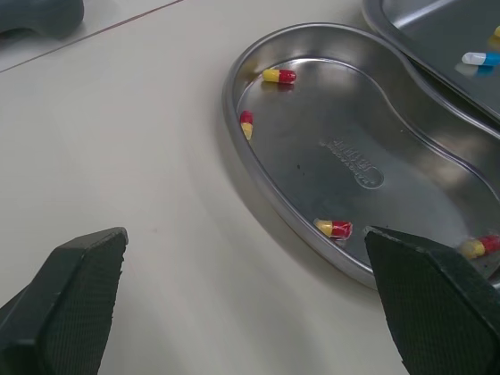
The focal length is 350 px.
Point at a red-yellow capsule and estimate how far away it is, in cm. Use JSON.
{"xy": [272, 76], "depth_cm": 21.3}
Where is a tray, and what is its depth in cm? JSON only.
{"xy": [362, 145], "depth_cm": 19.5}
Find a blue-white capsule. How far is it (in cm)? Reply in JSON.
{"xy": [480, 59], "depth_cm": 21.9}
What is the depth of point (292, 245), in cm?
16.3
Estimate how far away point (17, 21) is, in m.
0.22
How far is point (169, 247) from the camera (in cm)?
16.3
